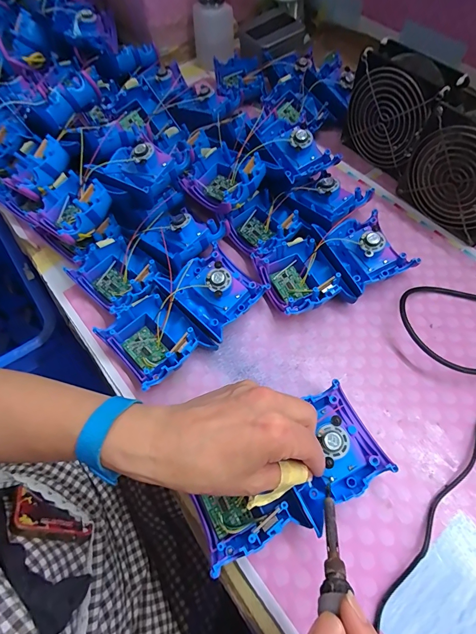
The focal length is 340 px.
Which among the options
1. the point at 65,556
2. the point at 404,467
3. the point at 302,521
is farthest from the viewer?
the point at 65,556

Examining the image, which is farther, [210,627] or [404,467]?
[210,627]

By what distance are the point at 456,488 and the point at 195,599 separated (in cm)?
33.5

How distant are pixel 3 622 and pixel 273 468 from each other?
0.615 feet

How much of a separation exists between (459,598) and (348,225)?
34.6 cm

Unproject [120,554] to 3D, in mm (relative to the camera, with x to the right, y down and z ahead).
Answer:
(-130, 263, 380)

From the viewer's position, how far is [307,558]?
26.9cm

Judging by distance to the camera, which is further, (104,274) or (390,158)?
(390,158)

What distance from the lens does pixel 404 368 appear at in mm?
342

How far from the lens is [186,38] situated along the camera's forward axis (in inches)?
23.43

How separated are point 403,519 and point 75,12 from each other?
80.0cm

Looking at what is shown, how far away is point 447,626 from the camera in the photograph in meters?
0.246

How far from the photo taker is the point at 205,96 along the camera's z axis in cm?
50.3

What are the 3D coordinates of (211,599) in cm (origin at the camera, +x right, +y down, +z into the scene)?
(-3.4, 36.4, 44.2)

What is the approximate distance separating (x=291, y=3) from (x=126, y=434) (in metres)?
0.758

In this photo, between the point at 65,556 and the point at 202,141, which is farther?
the point at 202,141

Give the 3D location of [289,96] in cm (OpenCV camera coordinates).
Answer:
(7.5, -32.1, 49.9)

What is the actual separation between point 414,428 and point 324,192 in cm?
27.2

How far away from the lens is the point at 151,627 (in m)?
0.362

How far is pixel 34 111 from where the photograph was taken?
1.297 feet

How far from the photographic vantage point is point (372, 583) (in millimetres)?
259

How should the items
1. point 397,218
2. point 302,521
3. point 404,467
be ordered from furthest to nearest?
point 397,218 → point 404,467 → point 302,521

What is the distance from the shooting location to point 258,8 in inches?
24.54
